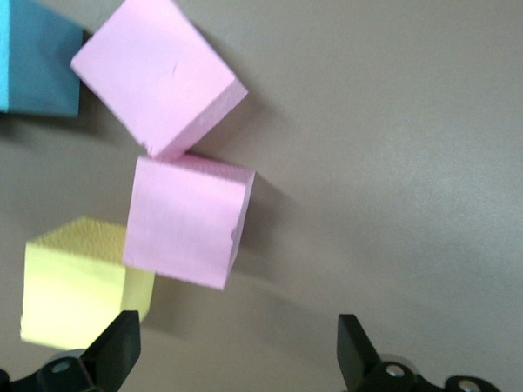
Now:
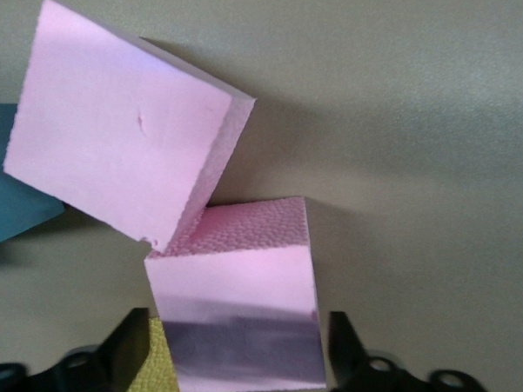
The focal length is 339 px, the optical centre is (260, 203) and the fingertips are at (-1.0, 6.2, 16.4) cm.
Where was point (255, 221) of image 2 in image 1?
[217, 168]
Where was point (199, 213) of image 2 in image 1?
[183, 150]
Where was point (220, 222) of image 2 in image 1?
[194, 161]
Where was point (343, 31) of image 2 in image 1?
[319, 73]
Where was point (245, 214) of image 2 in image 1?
[212, 164]
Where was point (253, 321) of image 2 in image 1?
[192, 226]
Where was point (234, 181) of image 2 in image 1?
[213, 142]
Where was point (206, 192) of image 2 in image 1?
[192, 137]
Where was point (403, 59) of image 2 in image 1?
[350, 106]
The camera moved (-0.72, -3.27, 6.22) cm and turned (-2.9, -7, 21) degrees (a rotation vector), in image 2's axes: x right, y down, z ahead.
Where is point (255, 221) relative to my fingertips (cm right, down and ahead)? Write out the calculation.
Same point in image 1: (217, 168)
Lens distortion: small
Without the rotation = (217, 168) rotated by (2.9, 7, -21) degrees = (245, 162)
Parallax in y = 162 - 221 = -59 px
Pixels from centre = 162 - 203 = -41 px
Depth = (focal length * move down - pixels from centre * move ahead) / parallax = (339 * (-3.27) - (-41) * 6.22) / (-59) = (-1108.53 - (-255.02)) / (-59) = -853.51 / (-59) = 14.5 cm
Right of the camera = (x - centre x) * depth / focal length = (255 - 260) * 14.5 / 339 = -0.2 cm
Down from the camera = (y - centre y) * depth / focal length = (221 - 203) * 14.5 / 339 = 0.8 cm
Offset = (right, down, depth) - fingertips = (-0.2, 0.8, 14.5) - (-1.0, 6.2, 16.4) = (0.8, -5.4, -1.9) cm
Would the fingertips close on that exact spot? no
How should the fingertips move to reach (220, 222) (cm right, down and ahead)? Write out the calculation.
Same point in image 1: (194, 161)
Lens distortion: small
Without the rotation = (194, 161) rotated by (2.9, 7, -21) degrees = (221, 164)
Parallax in y = 164 - 222 = -58 px
Pixels from centre = 164 - 203 = -39 px
Depth = (focal length * move down - pixels from centre * move ahead) / parallax = (339 * (-3.27) - (-39) * 6.22) / (-58) = (-1108.53 - (-242.58)) / (-58) = -865.95 / (-58) = 14.9 cm
Right of the camera = (x - centre x) * depth / focal length = (220 - 260) * 14.9 / 339 = -1.8 cm
Down from the camera = (y - centre y) * depth / focal length = (222 - 203) * 14.9 / 339 = 0.8 cm
Offset = (right, down, depth) - fingertips = (-1.8, 0.8, 14.9) - (-1.0, 6.2, 16.4) = (-0.8, -5.4, -1.5) cm
Would the fingertips close on that exact spot? no
